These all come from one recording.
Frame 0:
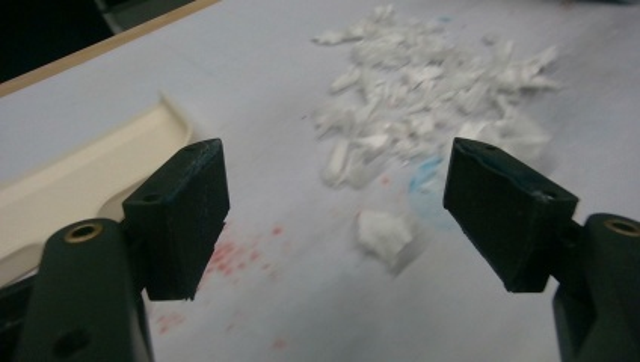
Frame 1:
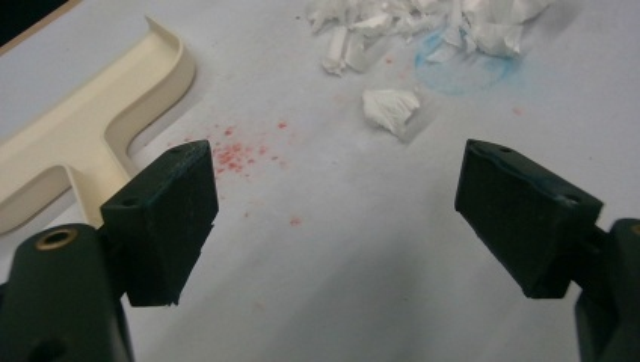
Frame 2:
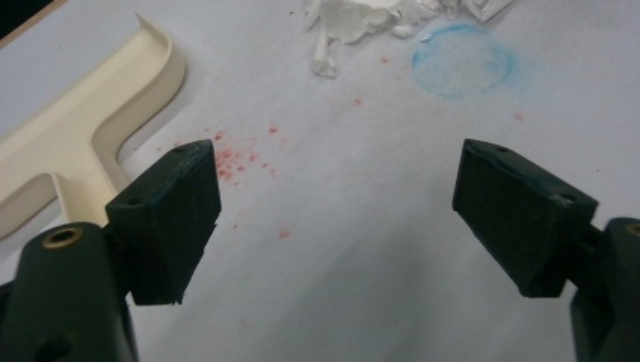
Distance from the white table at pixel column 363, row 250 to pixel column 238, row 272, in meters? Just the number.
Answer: 0.053
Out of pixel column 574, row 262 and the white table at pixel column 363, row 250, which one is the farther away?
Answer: white table at pixel column 363, row 250
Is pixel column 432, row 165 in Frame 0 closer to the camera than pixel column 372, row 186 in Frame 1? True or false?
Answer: false
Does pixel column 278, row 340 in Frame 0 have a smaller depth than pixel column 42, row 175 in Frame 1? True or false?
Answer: true
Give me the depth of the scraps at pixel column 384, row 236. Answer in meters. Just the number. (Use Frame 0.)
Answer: 0.170
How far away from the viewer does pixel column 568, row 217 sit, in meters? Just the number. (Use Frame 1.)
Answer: 0.065
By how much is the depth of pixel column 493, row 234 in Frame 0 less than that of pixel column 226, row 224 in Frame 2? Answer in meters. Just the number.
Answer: 0.061
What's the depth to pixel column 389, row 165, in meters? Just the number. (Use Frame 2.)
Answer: 0.142
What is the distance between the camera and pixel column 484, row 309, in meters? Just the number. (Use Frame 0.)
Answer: 0.141
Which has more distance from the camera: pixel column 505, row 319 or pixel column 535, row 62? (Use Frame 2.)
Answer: pixel column 535, row 62
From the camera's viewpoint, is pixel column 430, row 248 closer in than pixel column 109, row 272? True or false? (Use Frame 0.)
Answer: false
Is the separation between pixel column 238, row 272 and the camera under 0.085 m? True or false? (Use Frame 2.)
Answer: false
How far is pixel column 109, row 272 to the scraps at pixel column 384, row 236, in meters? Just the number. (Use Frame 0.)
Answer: 0.132
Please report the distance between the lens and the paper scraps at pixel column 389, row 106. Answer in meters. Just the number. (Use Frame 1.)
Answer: 0.162
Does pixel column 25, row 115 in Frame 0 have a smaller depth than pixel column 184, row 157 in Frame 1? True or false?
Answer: false
